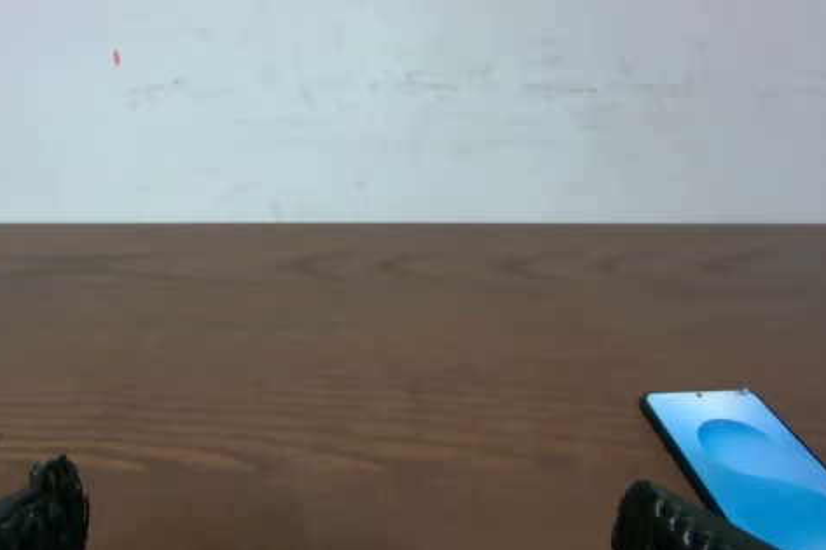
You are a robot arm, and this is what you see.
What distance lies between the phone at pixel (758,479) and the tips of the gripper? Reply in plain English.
Distance from the claw tips to the phone at pixel (758,479) is estimated at 31.5 centimeters.

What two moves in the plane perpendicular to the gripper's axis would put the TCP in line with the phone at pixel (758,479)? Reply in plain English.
The alignment correction needed for the phone at pixel (758,479) in the gripper frame is 22.5 centimeters to the right and 14.4 centimeters down.

